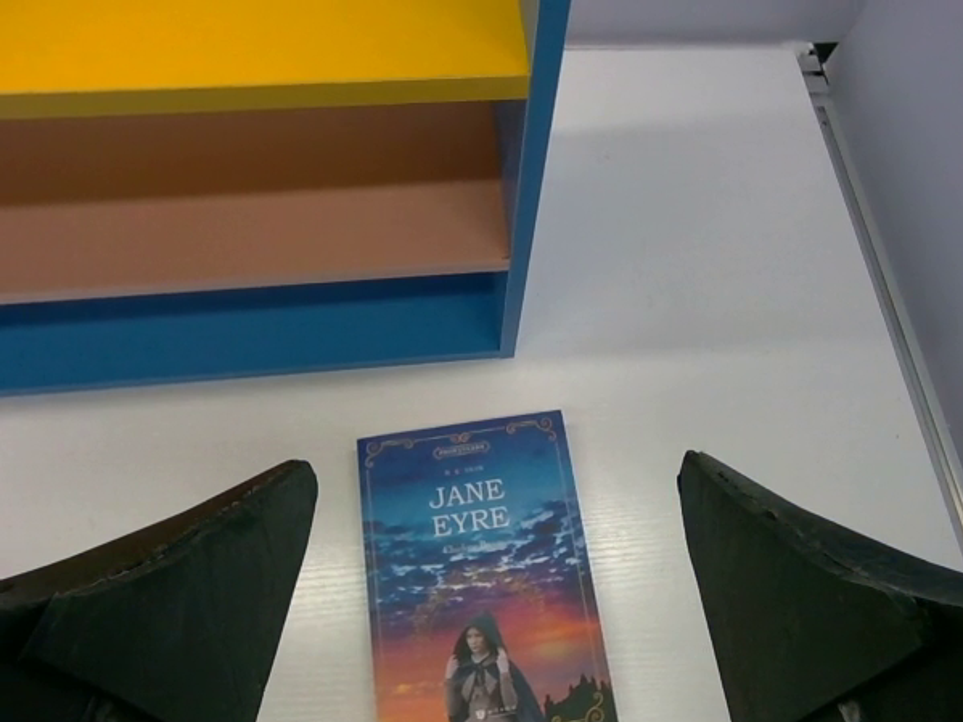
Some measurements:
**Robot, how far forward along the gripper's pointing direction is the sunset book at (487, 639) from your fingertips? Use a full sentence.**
Moving straight along its axis, the tool tip reaches the level of the sunset book at (487, 639) after 53 millimetres.

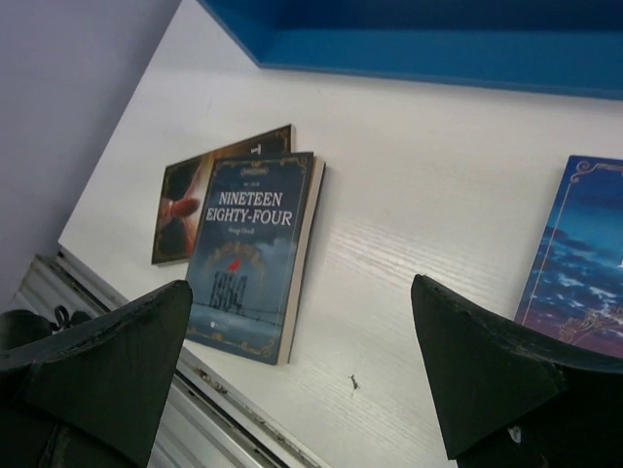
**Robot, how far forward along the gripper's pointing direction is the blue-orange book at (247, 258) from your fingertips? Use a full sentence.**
Moving straight along its axis, the tool tip reaches the level of the blue-orange book at (247, 258) after 150 millimetres.

